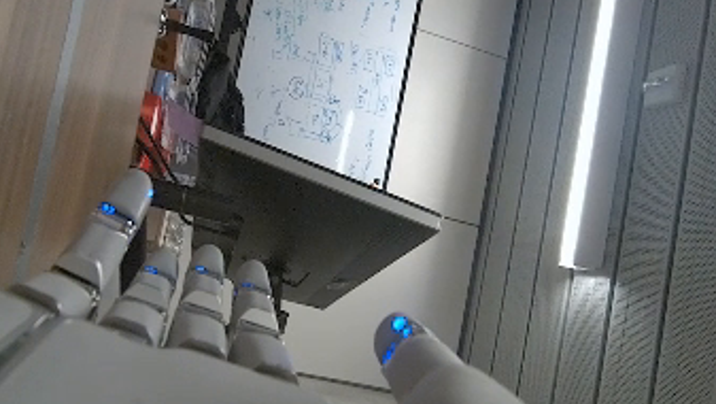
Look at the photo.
From the viewpoint of this photo, the spot at pixel (506, 186) is 2.5m away.
Along the camera's viewing axis, the spot at pixel (627, 190) is 1.9m out.
Going straight from the spot at pixel (506, 186) to the spot at pixel (349, 145) covers 0.9m.
Of the spot at pixel (406, 52) and the spot at pixel (700, 394), the one farther from the camera is the spot at pixel (406, 52).
